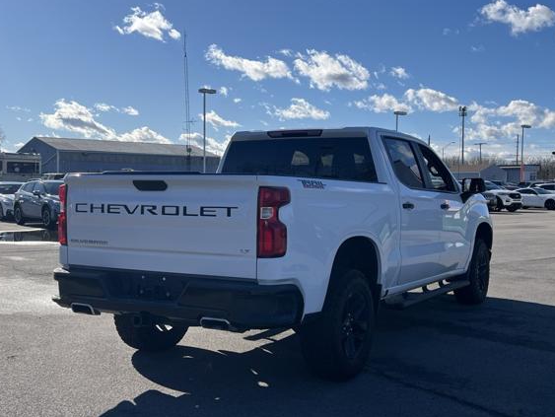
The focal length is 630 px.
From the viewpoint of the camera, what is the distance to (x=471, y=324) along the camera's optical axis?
708 cm

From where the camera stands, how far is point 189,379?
5111mm

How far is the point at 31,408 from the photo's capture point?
4415 millimetres

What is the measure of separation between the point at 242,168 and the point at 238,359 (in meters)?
2.03

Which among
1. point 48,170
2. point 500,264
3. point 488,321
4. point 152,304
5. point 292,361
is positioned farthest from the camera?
point 48,170

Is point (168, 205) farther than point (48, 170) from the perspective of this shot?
No

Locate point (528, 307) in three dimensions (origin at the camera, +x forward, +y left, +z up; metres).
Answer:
(8.04, -3.25, -1.28)

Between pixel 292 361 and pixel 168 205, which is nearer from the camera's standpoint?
pixel 168 205

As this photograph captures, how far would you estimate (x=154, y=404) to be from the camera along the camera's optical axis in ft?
14.8

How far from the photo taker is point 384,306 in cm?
636

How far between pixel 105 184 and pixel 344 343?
225 cm

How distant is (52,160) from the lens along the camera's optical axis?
7040cm

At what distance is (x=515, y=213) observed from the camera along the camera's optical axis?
3465 centimetres

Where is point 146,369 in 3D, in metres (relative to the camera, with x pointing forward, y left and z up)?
(5.37, 1.12, -1.37)

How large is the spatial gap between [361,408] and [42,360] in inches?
113

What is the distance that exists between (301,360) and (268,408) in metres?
1.22

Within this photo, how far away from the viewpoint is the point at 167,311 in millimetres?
4431

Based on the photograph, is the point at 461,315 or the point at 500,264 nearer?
the point at 461,315

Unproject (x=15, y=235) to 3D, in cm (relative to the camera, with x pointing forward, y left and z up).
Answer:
(1719, 713, -72)

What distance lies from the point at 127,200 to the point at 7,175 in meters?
57.5

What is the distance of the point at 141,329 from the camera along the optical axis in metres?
5.70

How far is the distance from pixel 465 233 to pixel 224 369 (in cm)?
363

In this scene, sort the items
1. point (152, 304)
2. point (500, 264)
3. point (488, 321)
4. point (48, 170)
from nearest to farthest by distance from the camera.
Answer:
1. point (152, 304)
2. point (488, 321)
3. point (500, 264)
4. point (48, 170)
